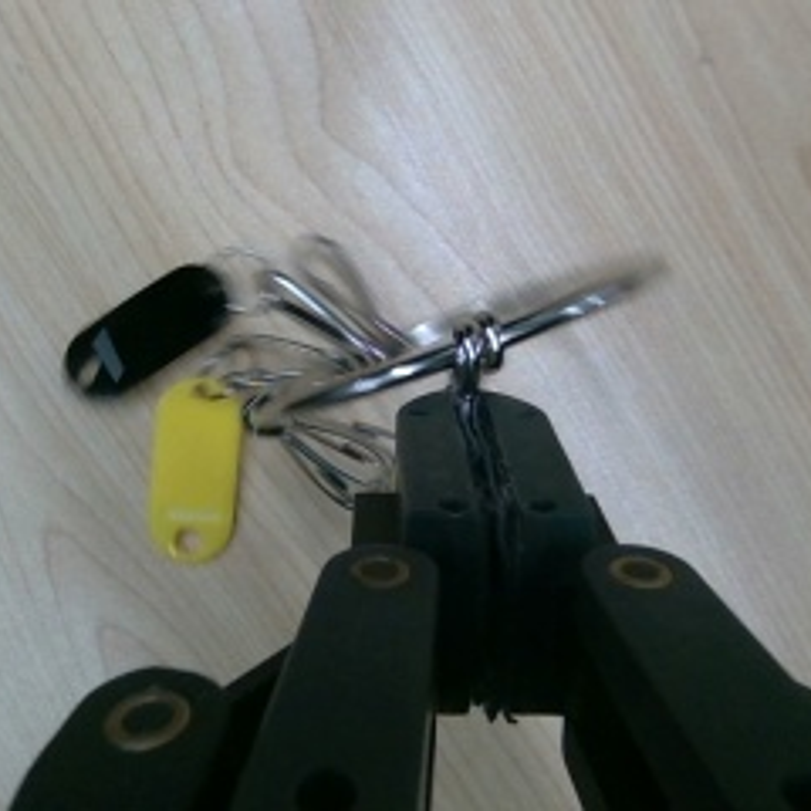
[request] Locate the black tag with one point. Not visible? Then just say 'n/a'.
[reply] [143, 332]
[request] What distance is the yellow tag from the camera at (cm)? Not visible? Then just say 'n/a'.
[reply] 18.5
